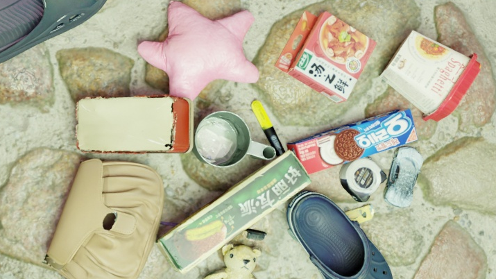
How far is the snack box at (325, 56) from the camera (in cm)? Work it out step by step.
Edges: (291, 34), (361, 74)
Physical span parallel to the image plane ≈ 13.1 cm
Span in the image = √((361 − 291)² + (74 − 34)²) = 81 px
Focal length ≈ 640 px
Depth = focal length × physical span / span in the image = 640 × 13.1 / 81 = 103.5 cm
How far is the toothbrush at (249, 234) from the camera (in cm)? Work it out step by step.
Edges: (160, 223), (265, 236)
Physical span parallel to the image plane ≈ 17.1 cm
Span in the image = √((265 − 160)² + (236 − 223)²) = 106 px
Depth = focal length × physical span / span in the image = 640 × 17.1 / 106 = 103.2 cm
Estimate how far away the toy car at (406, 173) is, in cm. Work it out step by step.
Edges: (411, 146), (394, 206)
Physical span parallel to the image plane ≈ 10.4 cm
Span in the image = √((411 − 394)² + (206 − 146)²) = 62 px
Depth = focal length × physical span / span in the image = 640 × 10.4 / 62 = 107.4 cm
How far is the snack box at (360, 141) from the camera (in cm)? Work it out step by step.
Edges: (297, 158), (414, 123)
Physical span parallel to the image plane ≈ 19.9 cm
Span in the image = √((414 − 297)² + (158 − 123)²) = 122 px
Depth = focal length × physical span / span in the image = 640 × 19.9 / 122 = 104.4 cm
